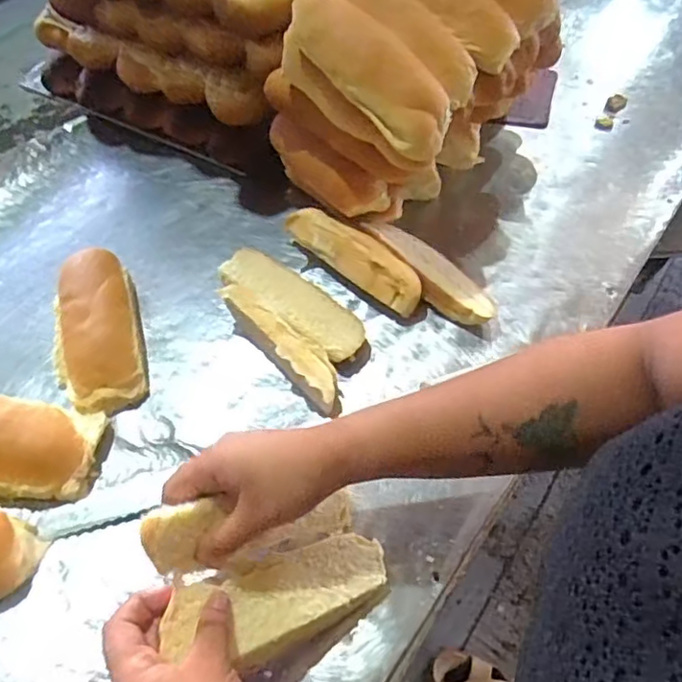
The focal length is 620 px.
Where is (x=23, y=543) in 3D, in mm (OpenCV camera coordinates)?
(-219, 140, 452)

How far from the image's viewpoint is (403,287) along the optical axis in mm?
543

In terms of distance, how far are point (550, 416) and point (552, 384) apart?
0.019 metres

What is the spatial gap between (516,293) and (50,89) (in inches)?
22.61

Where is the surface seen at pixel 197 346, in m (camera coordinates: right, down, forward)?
(-0.125, 0.004, 0.557)

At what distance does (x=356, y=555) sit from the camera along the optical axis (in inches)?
16.51

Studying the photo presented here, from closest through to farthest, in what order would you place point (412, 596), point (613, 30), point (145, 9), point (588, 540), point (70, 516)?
point (588, 540) → point (412, 596) → point (70, 516) → point (145, 9) → point (613, 30)

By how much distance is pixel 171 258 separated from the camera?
612 millimetres

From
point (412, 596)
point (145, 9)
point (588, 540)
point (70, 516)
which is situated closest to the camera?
point (588, 540)

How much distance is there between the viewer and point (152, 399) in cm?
52.1

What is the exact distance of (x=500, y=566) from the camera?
123.9cm

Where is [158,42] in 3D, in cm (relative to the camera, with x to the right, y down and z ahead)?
(-18.1, -30.0, 62.9)

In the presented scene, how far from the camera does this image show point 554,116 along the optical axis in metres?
0.718

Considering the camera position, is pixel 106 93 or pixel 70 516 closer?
pixel 70 516

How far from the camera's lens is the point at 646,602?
0.186 m

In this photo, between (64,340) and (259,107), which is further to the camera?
(259,107)

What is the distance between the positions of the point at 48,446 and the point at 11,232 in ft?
0.872

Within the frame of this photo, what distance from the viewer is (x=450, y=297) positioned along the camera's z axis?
544 millimetres

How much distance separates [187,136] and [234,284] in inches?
8.57

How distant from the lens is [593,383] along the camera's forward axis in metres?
0.335

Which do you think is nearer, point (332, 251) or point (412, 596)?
point (412, 596)

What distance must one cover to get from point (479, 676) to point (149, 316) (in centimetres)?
92.0

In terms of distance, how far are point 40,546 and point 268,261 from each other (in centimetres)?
28.3
